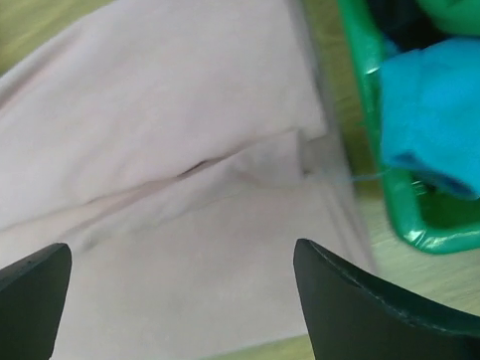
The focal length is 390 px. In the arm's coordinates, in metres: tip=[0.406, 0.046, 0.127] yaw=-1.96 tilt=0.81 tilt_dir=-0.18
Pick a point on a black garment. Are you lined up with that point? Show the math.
Black garment: pixel (399, 17)
Spot straight below the gripper: (222, 216)
Gap right in the picture ≈ 0.082 m
Gap up in the picture ≈ 0.090 m
Picture right, in the arm's axes = (cos(yaw), sin(yaw)) = (cos(-1.96), sin(-1.96)) = (-0.379, -0.925)
Picture up, in the arm's axes = (-sin(yaw), cos(yaw)) = (0.925, -0.379)
Move = gap right × picture right + gap up × picture up = 0.082 × (-0.379, -0.925) + 0.090 × (0.925, -0.379) = (0.052, -0.110) m
New position = tip + move = (0.406, 0.046) + (0.052, -0.110) = (0.458, -0.064) m
Length of the move = √(0.052² + (-0.110)²) = 0.122 m
Lined up (within 0.02 m)? 0.122 ≥ 0.02, so no
